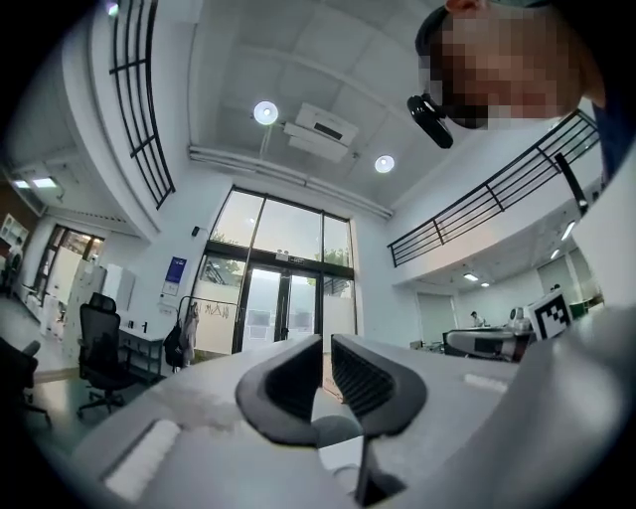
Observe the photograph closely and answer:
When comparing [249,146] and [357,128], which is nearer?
[357,128]

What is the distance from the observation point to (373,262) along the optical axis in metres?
3.826

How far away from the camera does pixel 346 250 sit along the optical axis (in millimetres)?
4029

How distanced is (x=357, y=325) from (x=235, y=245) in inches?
125.02

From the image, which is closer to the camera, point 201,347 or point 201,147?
point 201,347

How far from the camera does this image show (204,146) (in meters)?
2.610

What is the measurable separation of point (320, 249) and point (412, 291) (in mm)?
3091

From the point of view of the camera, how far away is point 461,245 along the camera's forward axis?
2381 millimetres

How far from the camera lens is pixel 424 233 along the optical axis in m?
3.347

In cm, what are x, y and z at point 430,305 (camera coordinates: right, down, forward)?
(365.3, 155.8, 427.1)

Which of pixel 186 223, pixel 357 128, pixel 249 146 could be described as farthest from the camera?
pixel 249 146

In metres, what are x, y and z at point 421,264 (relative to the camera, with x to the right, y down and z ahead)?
(2.364, 0.133, 3.166)

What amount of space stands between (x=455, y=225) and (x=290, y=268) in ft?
12.504

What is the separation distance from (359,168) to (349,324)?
4282 millimetres

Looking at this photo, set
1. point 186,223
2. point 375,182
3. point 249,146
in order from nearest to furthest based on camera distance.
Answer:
point 186,223 < point 249,146 < point 375,182

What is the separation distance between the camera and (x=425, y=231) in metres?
3.220

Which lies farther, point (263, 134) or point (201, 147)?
point (263, 134)

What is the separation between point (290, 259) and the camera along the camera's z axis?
317.9cm

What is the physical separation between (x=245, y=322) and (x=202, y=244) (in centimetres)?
169.4

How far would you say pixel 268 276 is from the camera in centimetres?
292.0

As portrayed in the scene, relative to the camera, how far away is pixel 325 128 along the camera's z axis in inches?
92.34

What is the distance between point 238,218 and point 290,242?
1354 mm

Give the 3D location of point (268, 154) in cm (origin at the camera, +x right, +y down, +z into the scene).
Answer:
(-144.0, -285.5, 347.0)
